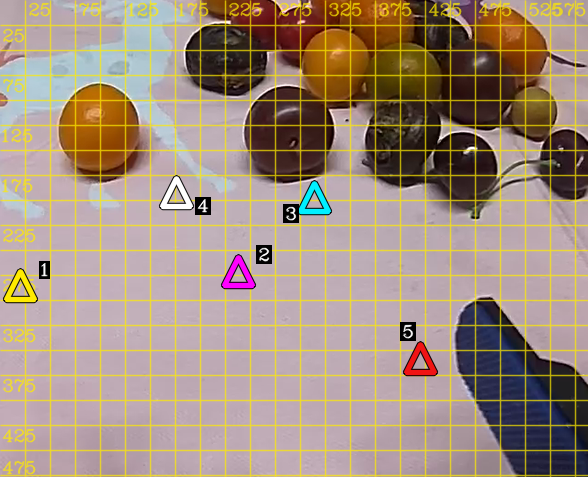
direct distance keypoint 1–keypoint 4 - 78 mm.
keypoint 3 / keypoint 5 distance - 84 mm.
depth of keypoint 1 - 207 mm.
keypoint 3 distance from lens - 242 mm.
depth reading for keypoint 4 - 241 mm.
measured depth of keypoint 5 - 197 mm.
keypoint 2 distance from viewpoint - 218 mm.
